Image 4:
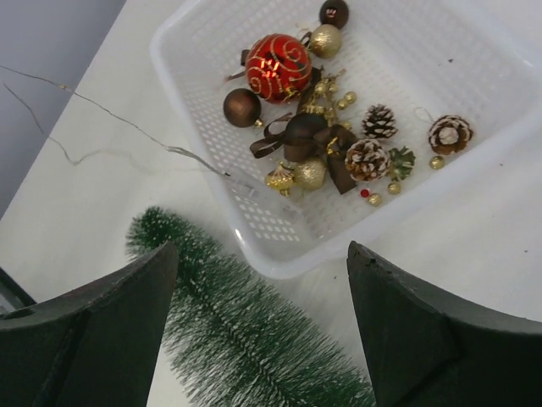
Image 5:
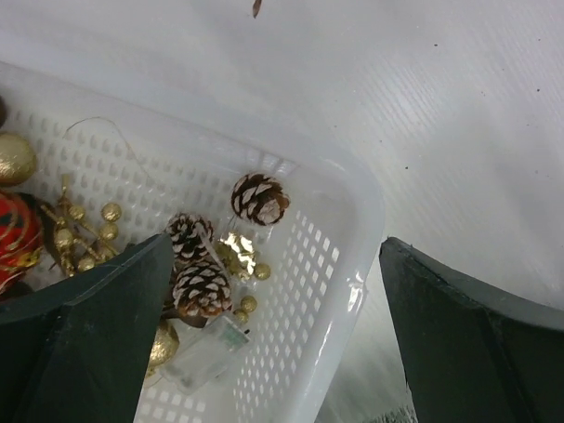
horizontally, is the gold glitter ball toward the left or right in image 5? left
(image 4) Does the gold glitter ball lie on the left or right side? right
